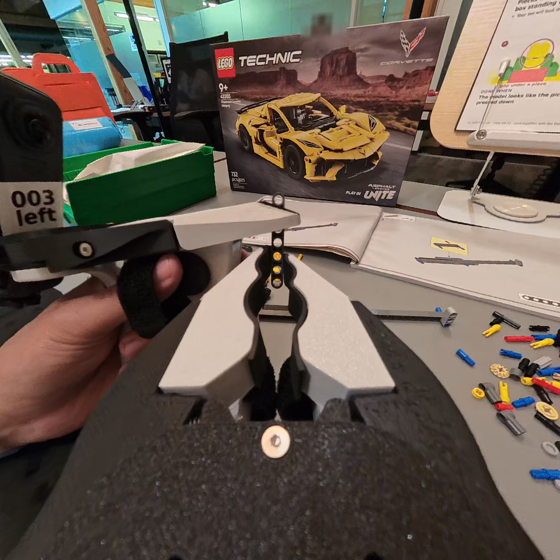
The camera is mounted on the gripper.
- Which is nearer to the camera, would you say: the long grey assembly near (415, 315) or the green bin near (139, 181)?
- Going with the long grey assembly.
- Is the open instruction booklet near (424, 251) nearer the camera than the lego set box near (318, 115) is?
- Yes
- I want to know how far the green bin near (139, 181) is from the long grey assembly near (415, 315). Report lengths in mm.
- About 477 millimeters apart.
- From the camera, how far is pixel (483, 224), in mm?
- Looks like 402 millimeters.
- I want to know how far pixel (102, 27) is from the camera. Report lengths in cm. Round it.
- 366 centimeters or so.
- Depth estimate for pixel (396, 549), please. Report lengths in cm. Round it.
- 4 centimeters or so.
